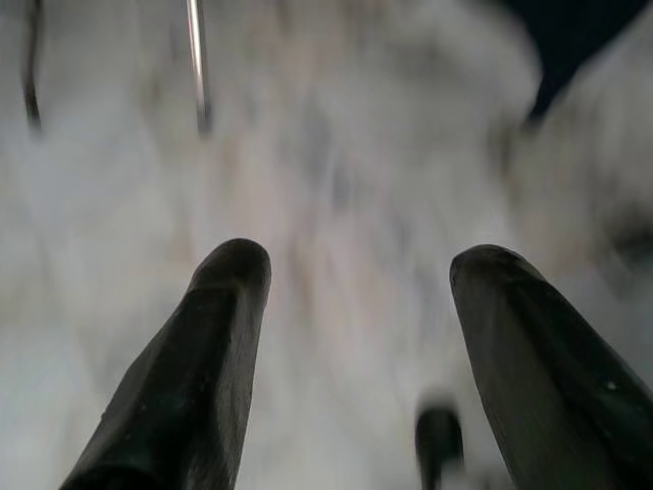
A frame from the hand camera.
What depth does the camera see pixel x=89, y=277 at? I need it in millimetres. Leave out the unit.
817
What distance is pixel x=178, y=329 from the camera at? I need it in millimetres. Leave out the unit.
64
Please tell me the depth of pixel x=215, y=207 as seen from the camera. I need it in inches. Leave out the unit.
32.6
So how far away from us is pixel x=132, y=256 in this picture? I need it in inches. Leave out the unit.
32.2
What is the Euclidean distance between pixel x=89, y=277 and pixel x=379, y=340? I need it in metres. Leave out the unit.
0.581
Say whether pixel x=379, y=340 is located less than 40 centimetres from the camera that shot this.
no
